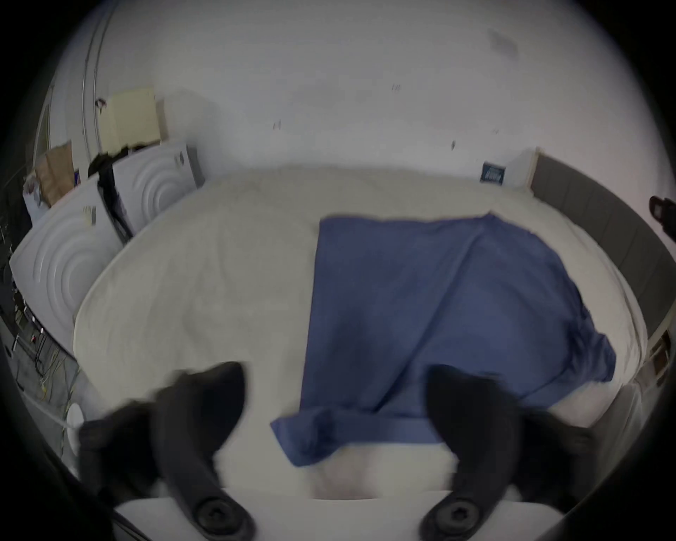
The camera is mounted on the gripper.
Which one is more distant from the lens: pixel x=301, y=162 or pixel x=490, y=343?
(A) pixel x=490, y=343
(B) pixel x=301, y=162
B
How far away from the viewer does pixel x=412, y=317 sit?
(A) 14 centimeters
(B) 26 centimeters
B
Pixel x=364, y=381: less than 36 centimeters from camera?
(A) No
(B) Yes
B
